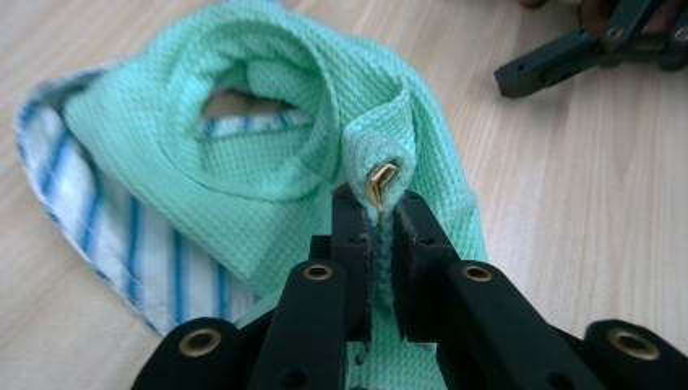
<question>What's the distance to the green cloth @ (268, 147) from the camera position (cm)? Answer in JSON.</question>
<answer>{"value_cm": 13.1}</answer>
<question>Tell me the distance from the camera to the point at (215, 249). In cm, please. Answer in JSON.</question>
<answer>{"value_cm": 9.9}</answer>
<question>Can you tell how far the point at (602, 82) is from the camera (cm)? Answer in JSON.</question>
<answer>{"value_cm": 21.0}</answer>
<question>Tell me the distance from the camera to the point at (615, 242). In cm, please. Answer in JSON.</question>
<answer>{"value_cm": 15.9}</answer>
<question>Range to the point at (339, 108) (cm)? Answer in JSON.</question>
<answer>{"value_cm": 10.8}</answer>
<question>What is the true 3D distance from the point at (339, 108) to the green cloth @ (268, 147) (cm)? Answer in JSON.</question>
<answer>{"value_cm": 3.6}</answer>
